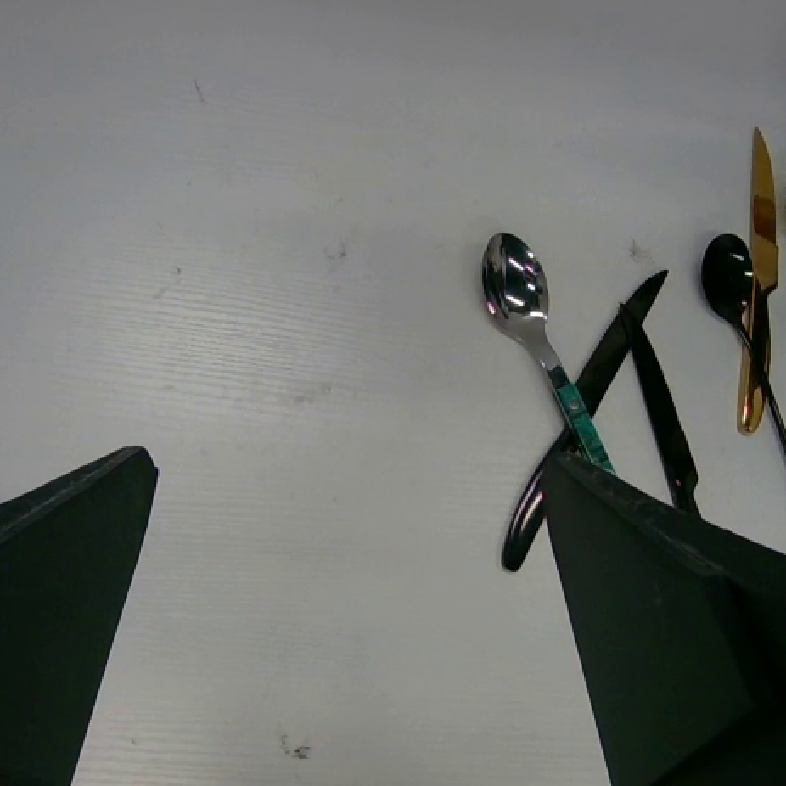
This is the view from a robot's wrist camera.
Of the dark spoon near <727, 263> and the teal handle near <572, 404>, the fingers are closer to the teal handle.
The side-to-side move that centers the gripper on the silver spoon near <511, 275> is 8.4 cm right.
Seen from the camera, the black knife near <610, 352> lies at a depth of 40.5 cm.
The gap from the gripper tips to the gold knife near <761, 233> is around 41.2 cm.
